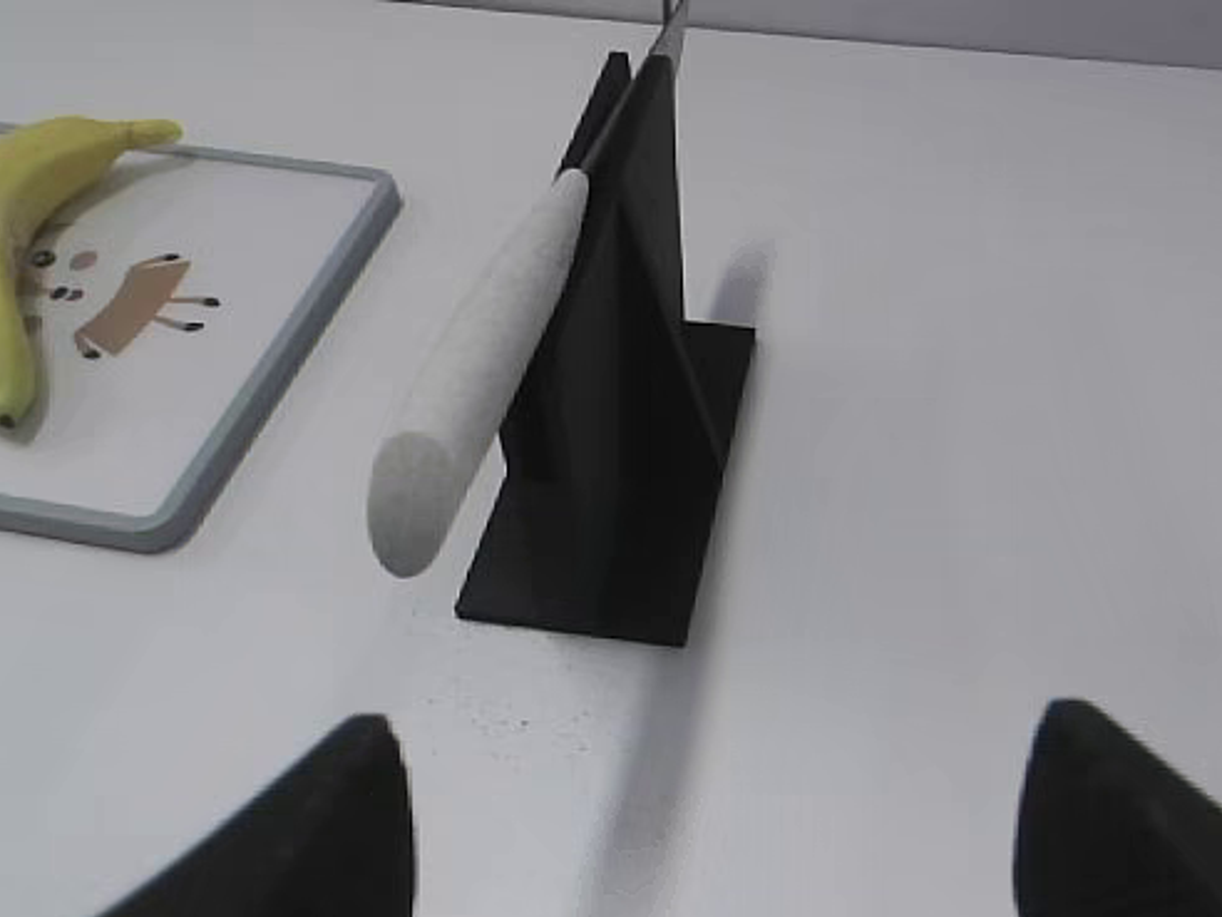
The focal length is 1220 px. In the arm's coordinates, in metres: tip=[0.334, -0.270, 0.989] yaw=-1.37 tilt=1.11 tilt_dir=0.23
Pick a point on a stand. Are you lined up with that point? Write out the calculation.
Stand: at (604, 423)
Where the gripper would land, going straight down: below the image
Error right in the image ≈ -0.041 m
Error up in the image ≈ 0.213 m
Image right, in the arm's axes = (cos(yaw), sin(yaw)) = (cos(-1.37), sin(-1.37)) = (0.199, -0.980)
Image up, in the arm's axes = (-sin(yaw), cos(yaw)) = (0.980, 0.199)
Move = error right × image right + error up × image up = -0.041 × (0.199, -0.980) + 0.213 × (0.980, 0.199) = (0.201, 0.083) m
New position = tip + move = (0.334, -0.270) + (0.201, 0.083) = (0.535, -0.187) m
Distance to move = √(0.201² + 0.083²) = 0.217 m
Lined up (within 0.02 m)? 0.217 ≥ 0.02, so no
